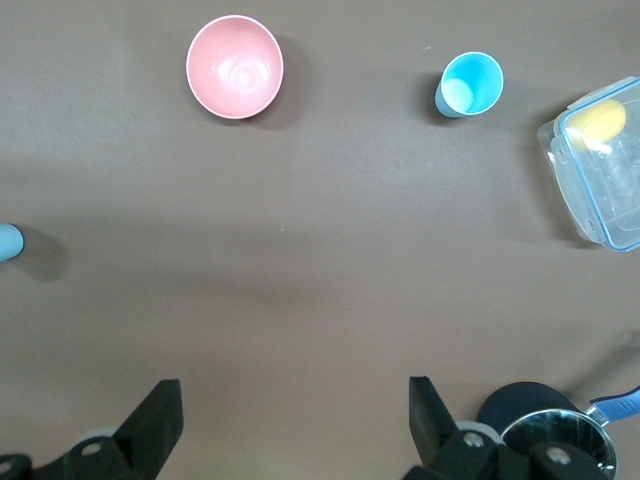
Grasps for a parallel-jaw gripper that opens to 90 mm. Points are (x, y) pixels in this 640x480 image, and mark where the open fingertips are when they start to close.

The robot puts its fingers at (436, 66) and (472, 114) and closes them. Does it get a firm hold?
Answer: No

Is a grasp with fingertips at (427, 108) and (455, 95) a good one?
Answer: Yes

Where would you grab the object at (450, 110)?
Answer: [[433, 108], [450, 97]]

